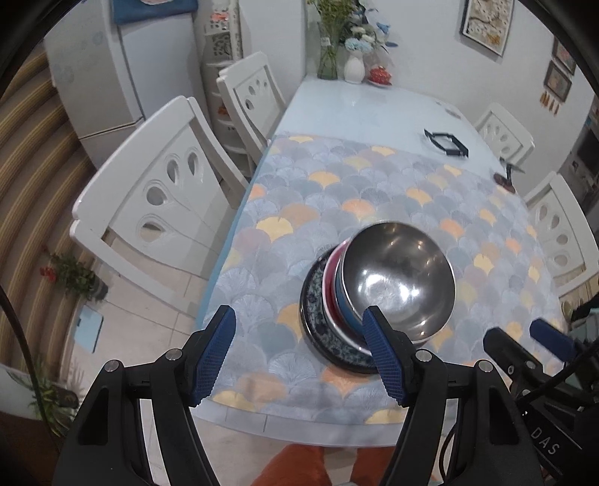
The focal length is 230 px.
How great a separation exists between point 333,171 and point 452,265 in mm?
279

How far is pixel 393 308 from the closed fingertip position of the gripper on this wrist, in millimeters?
124

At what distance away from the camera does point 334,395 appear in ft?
0.750

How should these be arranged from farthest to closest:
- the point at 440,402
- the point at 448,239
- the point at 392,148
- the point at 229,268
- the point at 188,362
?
the point at 392,148, the point at 448,239, the point at 229,268, the point at 188,362, the point at 440,402

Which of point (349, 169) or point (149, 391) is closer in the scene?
point (149, 391)

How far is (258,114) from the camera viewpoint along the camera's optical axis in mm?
626

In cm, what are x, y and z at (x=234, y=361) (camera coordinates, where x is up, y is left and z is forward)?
(-13.5, 7.6, 24.8)

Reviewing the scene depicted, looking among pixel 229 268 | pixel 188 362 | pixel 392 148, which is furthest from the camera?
pixel 392 148

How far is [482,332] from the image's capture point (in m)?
0.255

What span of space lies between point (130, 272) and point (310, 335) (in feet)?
0.882

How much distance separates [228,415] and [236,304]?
0.485ft

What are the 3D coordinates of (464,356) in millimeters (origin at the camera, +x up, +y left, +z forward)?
(-155, -241, 240)

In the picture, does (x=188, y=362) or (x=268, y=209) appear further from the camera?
(x=268, y=209)

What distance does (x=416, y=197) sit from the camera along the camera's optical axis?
0.395 meters

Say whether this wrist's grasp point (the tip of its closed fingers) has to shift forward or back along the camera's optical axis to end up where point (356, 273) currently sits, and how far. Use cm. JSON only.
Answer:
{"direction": "forward", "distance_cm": 7.3}

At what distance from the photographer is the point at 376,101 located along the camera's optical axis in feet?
2.224

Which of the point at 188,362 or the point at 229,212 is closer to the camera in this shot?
the point at 188,362

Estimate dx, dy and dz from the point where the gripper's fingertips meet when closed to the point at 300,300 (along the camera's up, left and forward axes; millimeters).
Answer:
(-27, -4, 141)

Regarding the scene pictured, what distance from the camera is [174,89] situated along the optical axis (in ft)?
2.384

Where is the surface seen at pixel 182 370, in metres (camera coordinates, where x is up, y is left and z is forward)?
(-0.045, 0.042, 0.069)

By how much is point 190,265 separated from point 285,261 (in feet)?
0.687

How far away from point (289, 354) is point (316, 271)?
0.353 feet

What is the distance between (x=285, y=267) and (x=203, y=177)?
0.284m

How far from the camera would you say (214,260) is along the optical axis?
47.8 cm

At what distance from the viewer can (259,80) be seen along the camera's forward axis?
24.03 inches

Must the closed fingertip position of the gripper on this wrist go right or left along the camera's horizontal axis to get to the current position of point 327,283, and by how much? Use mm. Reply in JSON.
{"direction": "right", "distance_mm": 29}

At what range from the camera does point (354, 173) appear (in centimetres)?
42.2
